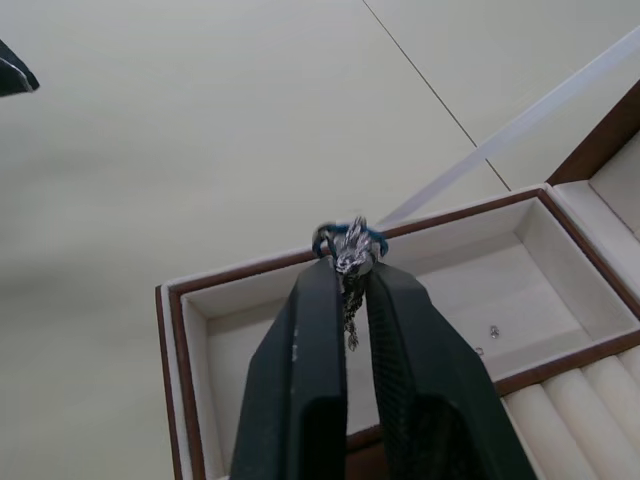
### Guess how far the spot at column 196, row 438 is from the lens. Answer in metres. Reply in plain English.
Relative to the camera, the spot at column 196, row 438 sits at a depth of 0.114 metres.

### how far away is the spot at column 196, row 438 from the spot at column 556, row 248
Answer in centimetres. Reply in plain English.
The vector from the spot at column 556, row 248 to the spot at column 196, row 438 has a length of 15.2 centimetres.

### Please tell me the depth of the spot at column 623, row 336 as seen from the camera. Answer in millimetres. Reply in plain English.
Along the camera's viewing axis, the spot at column 623, row 336 is 130 millimetres out.

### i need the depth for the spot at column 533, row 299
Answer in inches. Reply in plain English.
From the viewpoint of this photo, the spot at column 533, row 299 is 6.5 inches away.

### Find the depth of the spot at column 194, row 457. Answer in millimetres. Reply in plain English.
The depth of the spot at column 194, row 457 is 111 millimetres.

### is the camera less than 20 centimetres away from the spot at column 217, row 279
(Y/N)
Y

